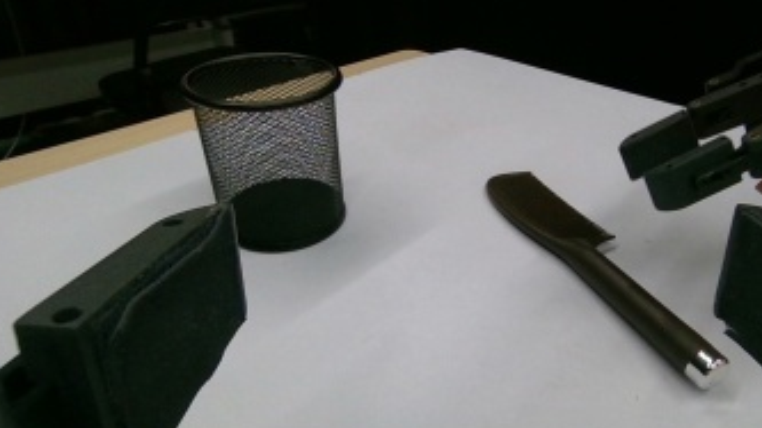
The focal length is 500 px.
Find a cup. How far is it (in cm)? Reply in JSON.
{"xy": [275, 131], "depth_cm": 26.7}
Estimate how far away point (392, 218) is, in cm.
34.8
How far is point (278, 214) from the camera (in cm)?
29.7
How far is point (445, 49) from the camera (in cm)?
153.4
